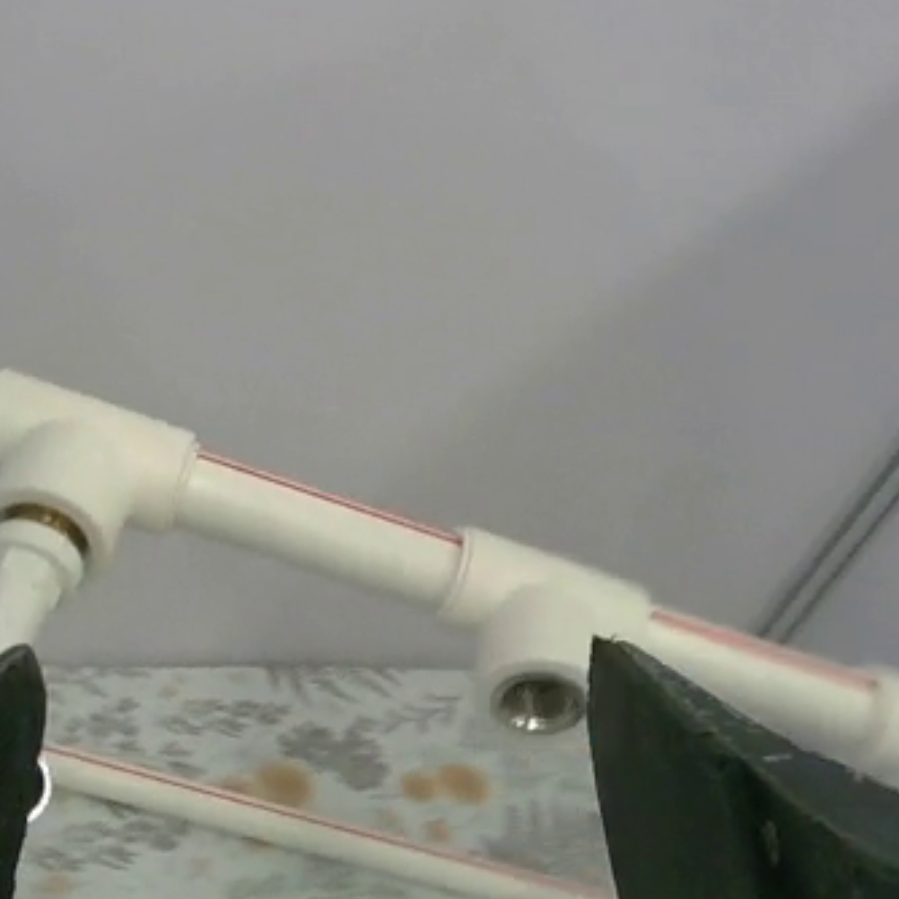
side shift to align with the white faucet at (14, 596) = Left: 7.7 centimetres
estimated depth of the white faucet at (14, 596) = 26.1 centimetres
